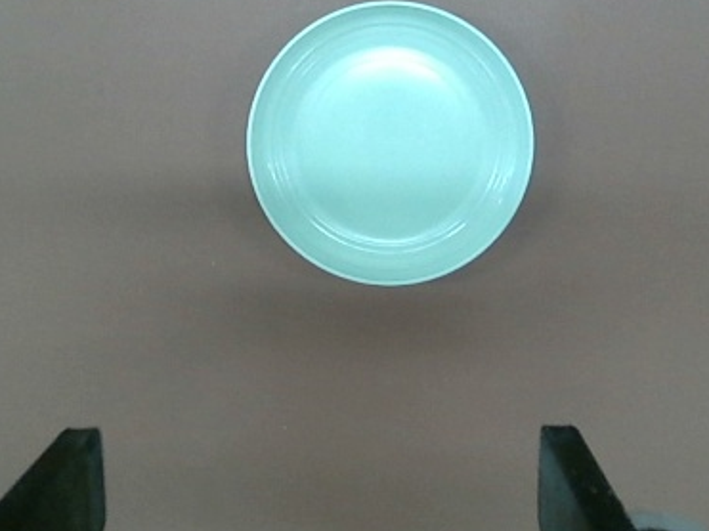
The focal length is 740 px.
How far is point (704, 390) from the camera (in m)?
0.56
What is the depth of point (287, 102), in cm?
52.1
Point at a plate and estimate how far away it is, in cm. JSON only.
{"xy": [390, 121], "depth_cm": 52.9}
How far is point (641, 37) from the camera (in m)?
0.52
